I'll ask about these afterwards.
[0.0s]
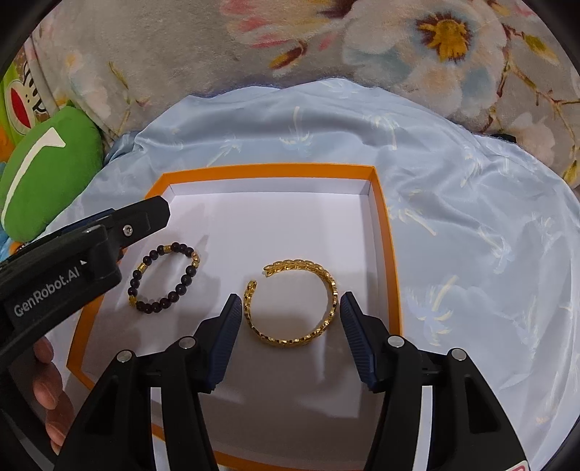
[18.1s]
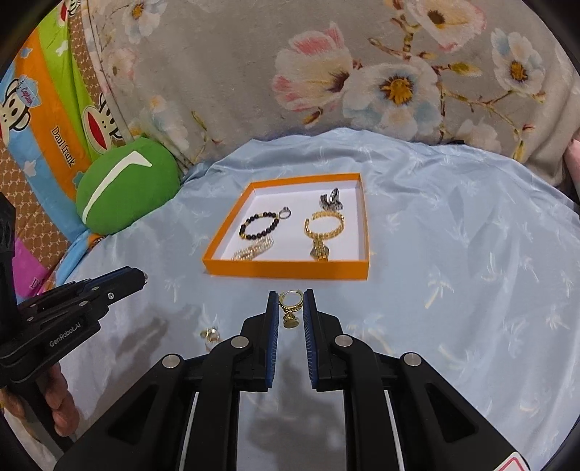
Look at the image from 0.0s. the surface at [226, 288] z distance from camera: 0.15m.
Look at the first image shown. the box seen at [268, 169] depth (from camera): 0.18m.
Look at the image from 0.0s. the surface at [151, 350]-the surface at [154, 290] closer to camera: The surface at [151, 350].
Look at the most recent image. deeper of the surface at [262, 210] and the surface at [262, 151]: The surface at [262, 151].
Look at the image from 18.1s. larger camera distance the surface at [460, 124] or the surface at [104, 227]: The surface at [104, 227].
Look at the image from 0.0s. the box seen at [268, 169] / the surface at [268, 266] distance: 0.08m.
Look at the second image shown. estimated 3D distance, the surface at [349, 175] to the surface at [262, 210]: 0.17m.
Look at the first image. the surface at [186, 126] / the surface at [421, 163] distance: 0.28m.
